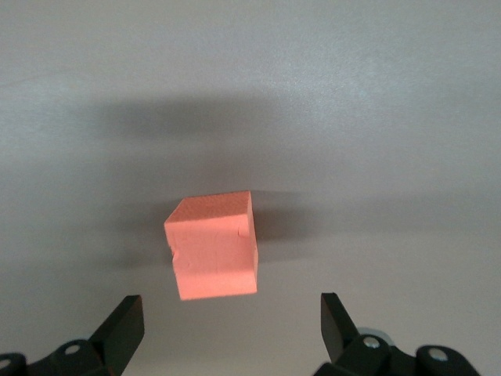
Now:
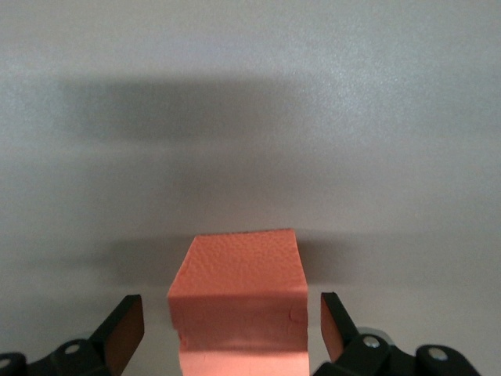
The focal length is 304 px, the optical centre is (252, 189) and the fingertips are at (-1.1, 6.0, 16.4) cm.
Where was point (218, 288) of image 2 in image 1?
[196, 219]
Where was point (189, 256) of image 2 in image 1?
[179, 207]
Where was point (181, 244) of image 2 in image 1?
[173, 203]
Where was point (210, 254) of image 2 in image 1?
[192, 205]
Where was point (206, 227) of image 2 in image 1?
[191, 193]
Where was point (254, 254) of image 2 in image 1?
[220, 204]
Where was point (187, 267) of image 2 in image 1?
[177, 212]
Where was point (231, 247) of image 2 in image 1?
[206, 202]
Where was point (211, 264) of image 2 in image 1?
[192, 210]
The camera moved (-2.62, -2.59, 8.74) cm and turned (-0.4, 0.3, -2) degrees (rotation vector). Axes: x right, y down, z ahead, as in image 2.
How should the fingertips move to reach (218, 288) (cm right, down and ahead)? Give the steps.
Match in image 1: (196, 219)
Lens distortion: small
With the camera's turn undone = (196, 219) rotated by (0.4, -0.3, 2) degrees = (193, 215)
Disparity in y = 215 - 288 = -73 px
Pixels from centre = 215 - 189 = 26 px
Depth = (focal length × move down - pixels from centre × move ahead) / disparity = (304 × (-2.59) - 26 × 8.74) / (-73) = (-787.36 - 227.24) / (-73) = -1014.6 / (-73) = 13.9 cm
Right of the camera = (x - centre x) × depth / focal length = (218 - 252) × 13.9 / 304 = -1.6 cm
Down from the camera = (y - centre y) × depth / focal length = (288 - 189) × 13.9 / 304 = 4.5 cm
Offset = (right, down, depth) - fingertips = (-1.6, 4.5, 13.9) - (-1.1, 6.0, 16.4) = (-0.5, -1.5, -2.5) cm
If I closed now, would that point be between the fingertips? maybe
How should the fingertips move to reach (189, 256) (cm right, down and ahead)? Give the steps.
Match in image 1: (179, 207)
Lens distortion: small
With the camera's turn undone = (179, 207) rotated by (0.4, -0.3, 2) degrees = (177, 202)
Disparity in y = 202 - 256 = -54 px
Pixels from centre = 202 - 189 = 13 px
Depth = (focal length × move down - pixels from centre × move ahead) / disparity = (304 × (-2.59) - 13 × 8.74) / (-54) = (-787.36 - 113.62) / (-54) = -900.98 / (-54) = 16.7 cm
Right of the camera = (x - centre x) × depth / focal length = (189 - 252) × 16.7 / 304 = -3.5 cm
Down from the camera = (y - centre y) × depth / focal length = (256 - 189) × 16.7 / 304 = 3.7 cm
Offset = (right, down, depth) - fingertips = (-3.5, 3.7, 16.7) - (-1.1, 6.0, 16.4) = (-2.4, -2.3, 0.3) cm
If I closed now, would that point be between the fingertips? no
